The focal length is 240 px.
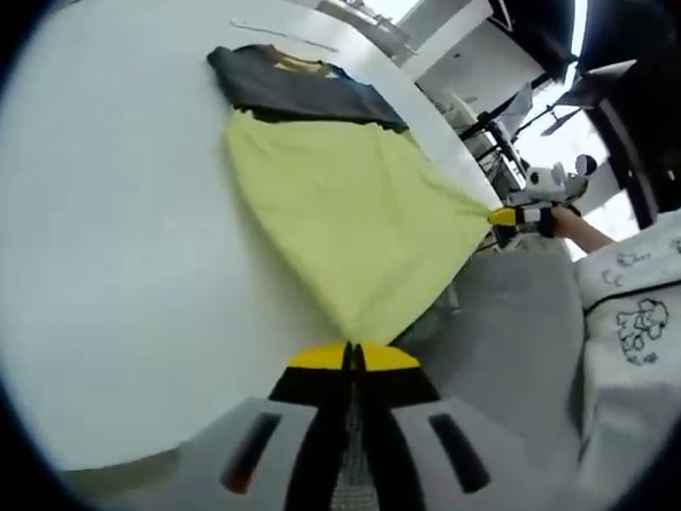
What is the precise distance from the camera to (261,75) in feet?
0.783

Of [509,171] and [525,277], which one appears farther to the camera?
[509,171]

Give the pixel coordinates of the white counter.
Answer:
[102,226]

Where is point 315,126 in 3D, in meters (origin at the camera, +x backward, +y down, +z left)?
(-0.248, -0.146, 0.030)

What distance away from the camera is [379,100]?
39.1cm

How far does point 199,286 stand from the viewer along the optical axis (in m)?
0.135

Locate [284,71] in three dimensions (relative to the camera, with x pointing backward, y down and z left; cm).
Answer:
(-27.2, -26.6, 8.6)

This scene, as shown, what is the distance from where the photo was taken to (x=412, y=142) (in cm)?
39.4

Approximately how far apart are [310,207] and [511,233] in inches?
78.31

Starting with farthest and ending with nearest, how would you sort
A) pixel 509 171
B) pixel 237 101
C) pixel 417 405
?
pixel 509 171 → pixel 237 101 → pixel 417 405

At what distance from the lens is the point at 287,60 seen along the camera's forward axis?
29.3 cm

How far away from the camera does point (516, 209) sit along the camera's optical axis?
33.0cm

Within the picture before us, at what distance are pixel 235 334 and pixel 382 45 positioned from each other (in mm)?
3090

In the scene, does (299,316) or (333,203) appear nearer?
(299,316)

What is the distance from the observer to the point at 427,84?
3.978 m

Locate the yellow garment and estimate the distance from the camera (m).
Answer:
(342, 208), 0.217 m

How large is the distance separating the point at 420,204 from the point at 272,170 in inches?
7.97

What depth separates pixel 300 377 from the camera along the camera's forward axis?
3.43 inches

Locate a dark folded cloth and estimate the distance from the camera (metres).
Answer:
(296, 82), 0.277 metres

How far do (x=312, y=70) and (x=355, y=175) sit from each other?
0.241 metres
